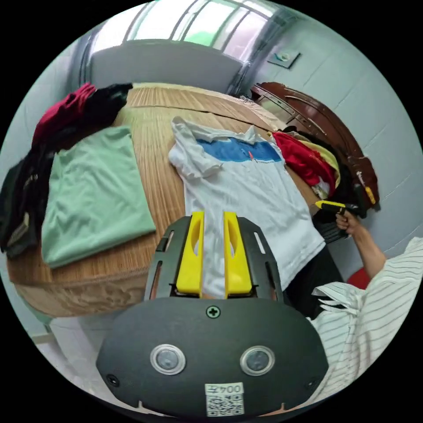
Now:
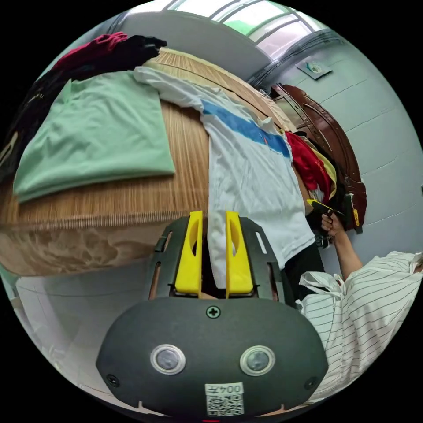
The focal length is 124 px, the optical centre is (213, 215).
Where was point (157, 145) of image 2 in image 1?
[138, 207]
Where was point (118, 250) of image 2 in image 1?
[130, 293]
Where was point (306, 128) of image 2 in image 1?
[295, 120]
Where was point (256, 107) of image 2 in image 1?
[237, 119]
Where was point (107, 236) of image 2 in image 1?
[120, 286]
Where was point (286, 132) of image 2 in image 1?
[274, 133]
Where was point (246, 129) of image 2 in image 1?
[225, 152]
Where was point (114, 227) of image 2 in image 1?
[122, 279]
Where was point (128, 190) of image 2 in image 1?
[125, 251]
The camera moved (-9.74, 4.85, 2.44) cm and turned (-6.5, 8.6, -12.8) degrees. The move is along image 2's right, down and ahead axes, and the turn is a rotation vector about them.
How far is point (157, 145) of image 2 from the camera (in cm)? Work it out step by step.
Match in image 1: (138, 207)
Lens distortion: too large to triangulate
Estimated depth ≈ 21.0 cm
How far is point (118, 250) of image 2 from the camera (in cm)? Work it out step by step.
Match in image 1: (130, 293)
Lens distortion: too large to triangulate
Estimated depth ≈ 18.8 cm
